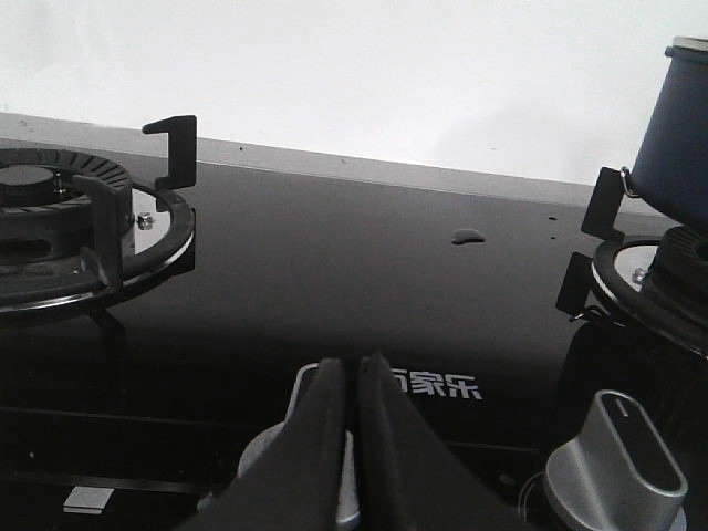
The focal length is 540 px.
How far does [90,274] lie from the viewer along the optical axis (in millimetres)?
264

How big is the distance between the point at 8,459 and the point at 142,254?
127mm

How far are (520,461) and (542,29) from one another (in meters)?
0.438

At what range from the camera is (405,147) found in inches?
22.05

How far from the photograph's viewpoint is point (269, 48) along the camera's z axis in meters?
0.513

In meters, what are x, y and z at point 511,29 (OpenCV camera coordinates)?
(0.148, -0.201, 0.517)

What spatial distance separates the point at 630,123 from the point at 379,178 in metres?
0.267

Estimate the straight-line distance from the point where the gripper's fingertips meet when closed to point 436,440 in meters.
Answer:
0.037

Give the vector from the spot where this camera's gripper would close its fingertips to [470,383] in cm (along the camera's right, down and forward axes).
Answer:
(5.2, 2.9, 12.6)

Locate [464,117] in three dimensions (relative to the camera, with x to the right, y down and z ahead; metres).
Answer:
(0.110, -0.126, 0.549)

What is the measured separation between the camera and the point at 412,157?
0.565 m

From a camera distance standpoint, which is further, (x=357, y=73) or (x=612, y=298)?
(x=357, y=73)

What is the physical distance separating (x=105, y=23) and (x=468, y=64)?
33.7 cm

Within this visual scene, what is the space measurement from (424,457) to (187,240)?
269mm

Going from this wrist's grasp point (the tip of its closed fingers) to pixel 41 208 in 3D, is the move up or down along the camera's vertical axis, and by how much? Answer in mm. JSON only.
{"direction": "up", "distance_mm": 50}

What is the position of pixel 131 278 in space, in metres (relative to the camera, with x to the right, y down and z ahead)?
(-0.112, 0.017, 0.274)

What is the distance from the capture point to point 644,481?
0.147 m

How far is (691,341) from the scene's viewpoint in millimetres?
294

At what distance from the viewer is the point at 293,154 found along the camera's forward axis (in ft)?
1.776

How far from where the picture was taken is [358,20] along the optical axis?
507 millimetres

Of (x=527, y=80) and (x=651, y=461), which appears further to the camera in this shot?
(x=527, y=80)

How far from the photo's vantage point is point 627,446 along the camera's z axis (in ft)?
0.518

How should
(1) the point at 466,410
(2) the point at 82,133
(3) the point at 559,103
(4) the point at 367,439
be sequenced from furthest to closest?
(3) the point at 559,103
(2) the point at 82,133
(1) the point at 466,410
(4) the point at 367,439

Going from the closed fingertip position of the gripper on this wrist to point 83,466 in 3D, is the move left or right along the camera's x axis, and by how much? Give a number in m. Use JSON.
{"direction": "left", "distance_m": 0.088}

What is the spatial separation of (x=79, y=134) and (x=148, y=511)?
0.423 meters

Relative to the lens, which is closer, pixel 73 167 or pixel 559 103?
pixel 73 167

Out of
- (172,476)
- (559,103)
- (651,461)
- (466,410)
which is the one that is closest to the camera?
(651,461)
